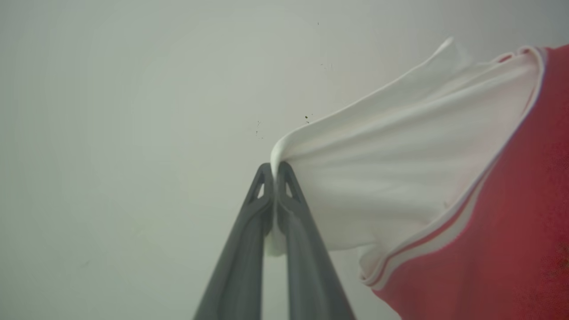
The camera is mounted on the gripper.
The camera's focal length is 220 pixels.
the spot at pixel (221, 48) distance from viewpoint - 0.406 meters
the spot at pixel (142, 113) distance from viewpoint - 0.383 meters
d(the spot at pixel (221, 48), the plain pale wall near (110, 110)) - 0.226 meters
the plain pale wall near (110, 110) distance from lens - 0.372 meters
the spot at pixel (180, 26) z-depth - 0.392 meters
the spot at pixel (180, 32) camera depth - 0.392 meters
